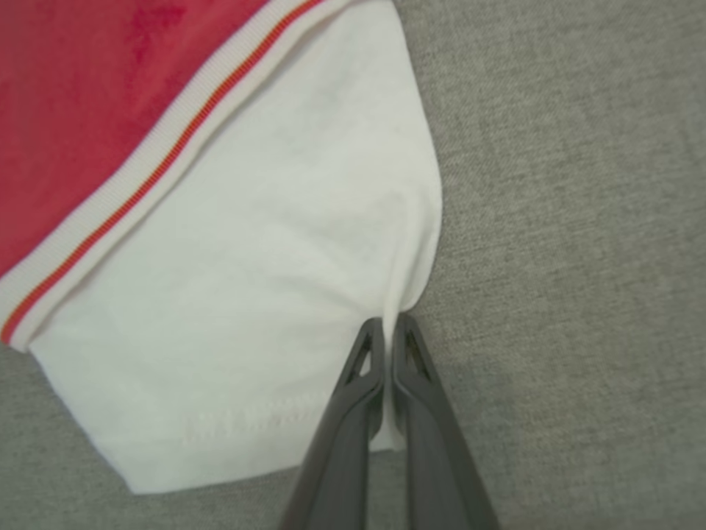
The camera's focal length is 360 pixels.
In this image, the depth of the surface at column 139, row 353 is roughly 10.9 cm.
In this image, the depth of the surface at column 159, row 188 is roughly 11.1 cm.
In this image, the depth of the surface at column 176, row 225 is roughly 11.1 cm.
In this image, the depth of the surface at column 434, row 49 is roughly 10.7 cm.
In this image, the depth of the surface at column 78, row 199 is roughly 11.4 cm.
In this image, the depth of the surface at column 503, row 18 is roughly 10.4 cm.
